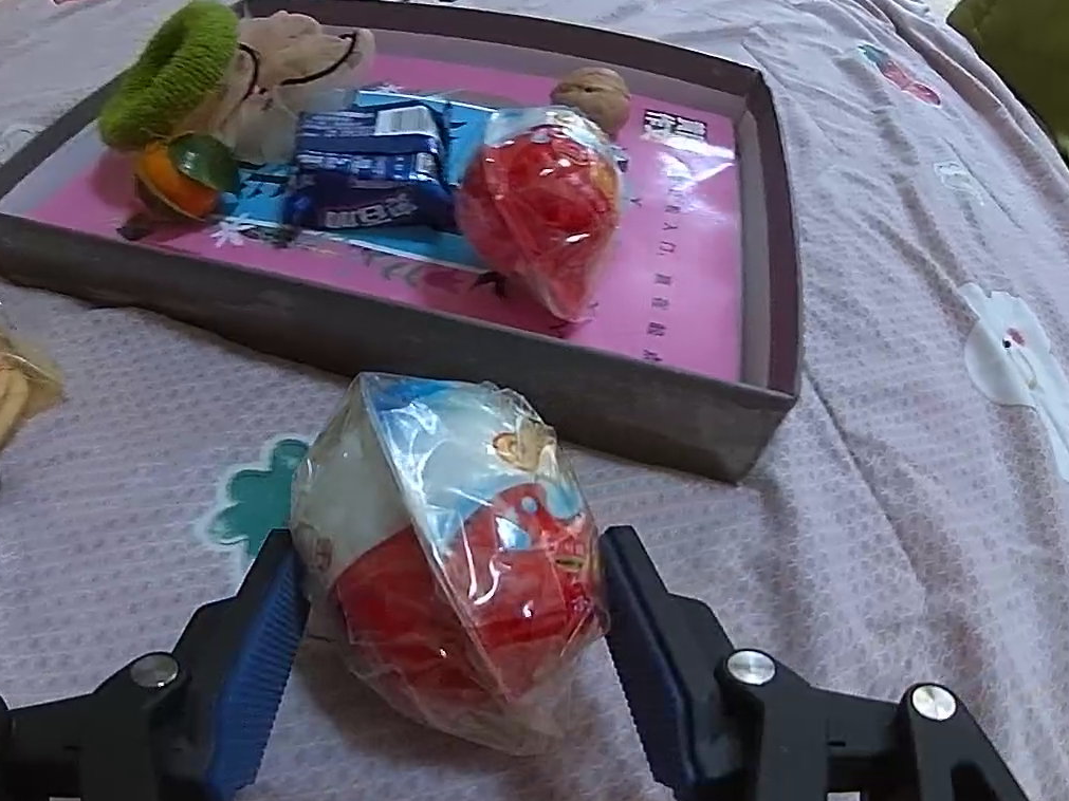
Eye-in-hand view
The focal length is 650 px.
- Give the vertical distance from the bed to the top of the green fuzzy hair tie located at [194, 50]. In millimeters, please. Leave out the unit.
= 58
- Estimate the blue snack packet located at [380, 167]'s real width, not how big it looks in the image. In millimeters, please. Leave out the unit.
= 51
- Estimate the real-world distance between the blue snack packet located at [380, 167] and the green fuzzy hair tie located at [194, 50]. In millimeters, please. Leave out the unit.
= 93
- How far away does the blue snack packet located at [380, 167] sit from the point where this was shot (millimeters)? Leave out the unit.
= 209
